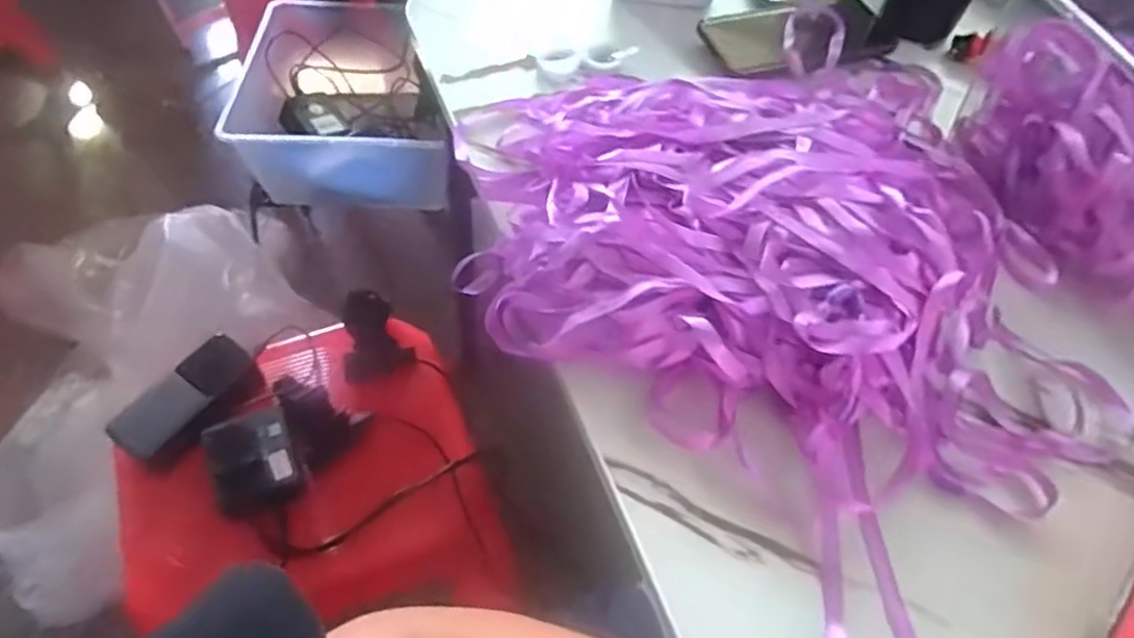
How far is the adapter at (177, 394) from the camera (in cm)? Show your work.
Opposite edges: (125, 452), (249, 352)
Real size ≈ 14.5 cm
Size in pixels = √((249 − 125)² + (452 − 352)²) = 159 px
Focal length ≈ 700 px
Depth = focal length × real size / size in pixels = 700 × 14.5 / 159 = 63.8 cm
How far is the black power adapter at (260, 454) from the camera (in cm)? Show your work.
Opposite edges: (235, 416), (269, 509)
Real size ≈ 8.8 cm
Size in pixels = √((269 − 235)² + (509 − 416)²) = 99 px
Depth = focal length × real size / size in pixels = 700 × 8.8 / 99 = 62.2 cm
